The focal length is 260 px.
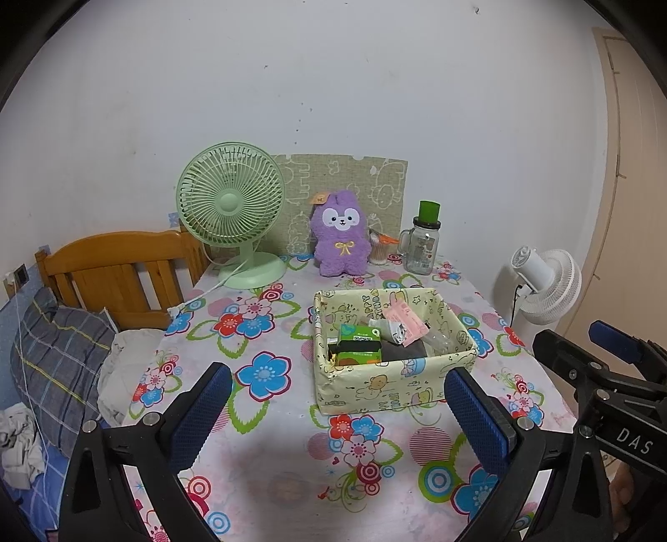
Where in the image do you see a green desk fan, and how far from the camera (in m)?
(231, 200), 0.417 m

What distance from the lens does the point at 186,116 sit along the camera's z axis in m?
0.481

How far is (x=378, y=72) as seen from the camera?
19.05 inches

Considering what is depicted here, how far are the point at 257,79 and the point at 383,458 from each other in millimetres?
810

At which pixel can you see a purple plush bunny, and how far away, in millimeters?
(342, 236), 600 millimeters

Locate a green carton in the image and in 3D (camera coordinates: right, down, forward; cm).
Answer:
[359, 344], at (2.9, 6.5, 31.0)

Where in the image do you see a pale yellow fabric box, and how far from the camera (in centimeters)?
[392,375], 25.9 centimeters

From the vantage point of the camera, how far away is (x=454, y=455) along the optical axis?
0.247 m

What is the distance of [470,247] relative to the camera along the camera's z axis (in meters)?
0.784

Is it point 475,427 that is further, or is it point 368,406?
point 368,406

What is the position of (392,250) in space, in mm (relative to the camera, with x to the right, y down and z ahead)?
(167, -120, 745)

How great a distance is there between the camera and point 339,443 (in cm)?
27.2

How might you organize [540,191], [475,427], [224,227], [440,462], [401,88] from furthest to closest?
[540,191] → [401,88] → [224,227] → [440,462] → [475,427]

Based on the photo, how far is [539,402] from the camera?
292mm

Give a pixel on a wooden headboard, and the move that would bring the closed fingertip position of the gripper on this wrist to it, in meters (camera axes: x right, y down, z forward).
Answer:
(117, 271), offset (-0.751, -0.102, 0.509)

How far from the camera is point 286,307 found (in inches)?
20.10

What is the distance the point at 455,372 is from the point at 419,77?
29.78 inches

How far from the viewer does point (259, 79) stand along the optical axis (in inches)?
18.28

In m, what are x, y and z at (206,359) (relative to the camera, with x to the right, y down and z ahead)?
(-0.214, 0.112, 0.374)

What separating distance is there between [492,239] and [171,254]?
105.2 cm

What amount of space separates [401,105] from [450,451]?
2.480 ft

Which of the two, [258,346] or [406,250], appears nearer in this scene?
[258,346]

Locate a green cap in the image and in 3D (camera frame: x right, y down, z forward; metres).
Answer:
(429, 211), at (0.228, -0.194, 0.575)
